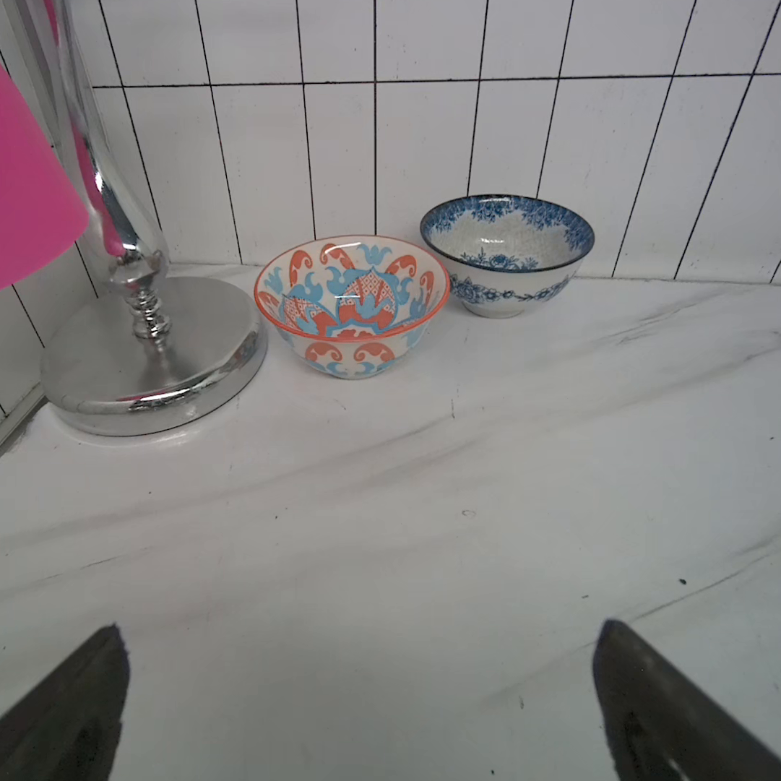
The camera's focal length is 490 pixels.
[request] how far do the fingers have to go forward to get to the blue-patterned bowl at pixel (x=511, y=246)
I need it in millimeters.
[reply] ~317 mm
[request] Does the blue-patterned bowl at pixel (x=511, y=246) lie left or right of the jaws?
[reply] Right
